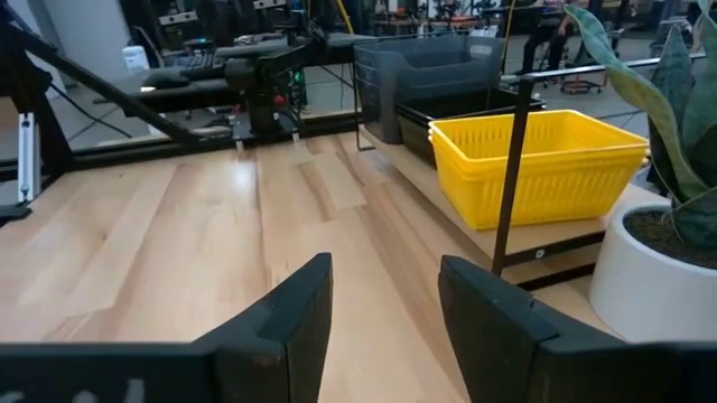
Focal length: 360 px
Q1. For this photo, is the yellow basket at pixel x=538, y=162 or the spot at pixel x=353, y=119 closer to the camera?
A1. the yellow basket at pixel x=538, y=162

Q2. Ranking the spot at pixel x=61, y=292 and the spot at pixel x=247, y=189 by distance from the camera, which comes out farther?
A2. the spot at pixel x=247, y=189

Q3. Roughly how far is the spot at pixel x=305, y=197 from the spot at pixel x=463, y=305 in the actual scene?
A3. 16.8 inches

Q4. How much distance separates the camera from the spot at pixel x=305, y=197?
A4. 19.7 inches

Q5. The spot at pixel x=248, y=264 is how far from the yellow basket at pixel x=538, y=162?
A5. 11.2 inches

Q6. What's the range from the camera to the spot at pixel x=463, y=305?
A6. 3.5 inches

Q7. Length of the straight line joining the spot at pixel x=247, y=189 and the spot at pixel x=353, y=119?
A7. 13.0 inches

